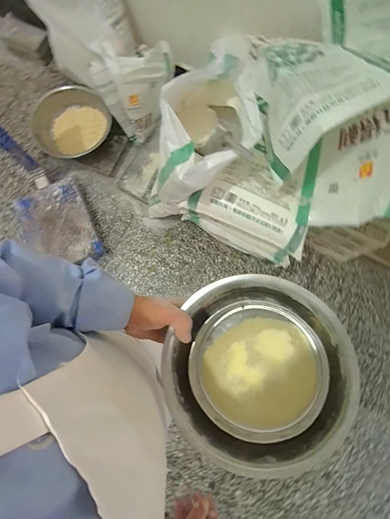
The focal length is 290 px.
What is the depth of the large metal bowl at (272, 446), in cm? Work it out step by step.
Endpoints: (260, 274), (260, 478)
Physical span ≈ 26.7 cm
Span in pixels = 478 − 274 = 204 px
Distance from the camera = focal length × physical span ÷ span in pixels = 290 × 26.7 ÷ 204 = 38.0 cm
